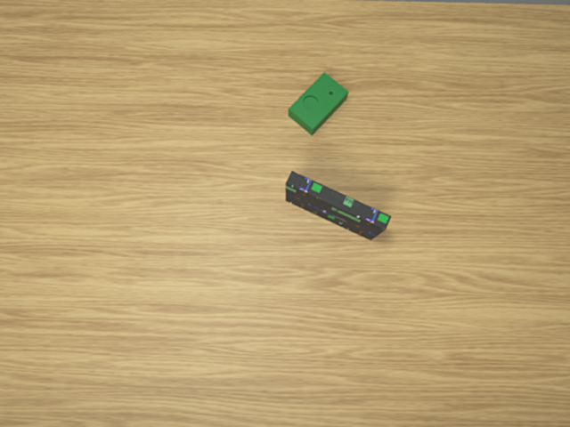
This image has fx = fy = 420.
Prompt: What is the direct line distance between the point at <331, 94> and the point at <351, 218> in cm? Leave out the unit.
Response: 16.2

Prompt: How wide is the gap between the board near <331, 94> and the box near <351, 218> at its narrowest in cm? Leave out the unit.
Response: 7.1

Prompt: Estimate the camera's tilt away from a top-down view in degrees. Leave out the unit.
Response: 12

